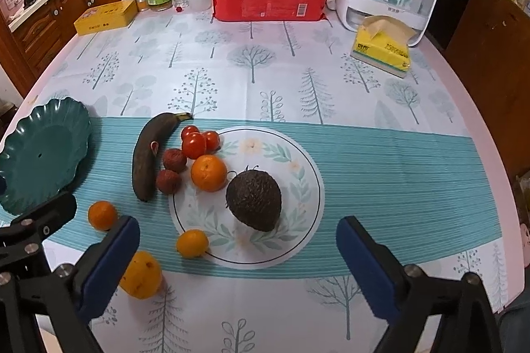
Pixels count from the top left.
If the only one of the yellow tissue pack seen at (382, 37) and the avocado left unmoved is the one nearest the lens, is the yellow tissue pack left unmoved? no
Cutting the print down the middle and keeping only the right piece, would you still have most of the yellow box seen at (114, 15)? no
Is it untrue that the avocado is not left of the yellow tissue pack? yes
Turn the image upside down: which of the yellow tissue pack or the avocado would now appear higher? the avocado
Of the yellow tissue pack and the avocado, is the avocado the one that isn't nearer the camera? no
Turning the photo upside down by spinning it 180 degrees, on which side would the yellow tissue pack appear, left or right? left
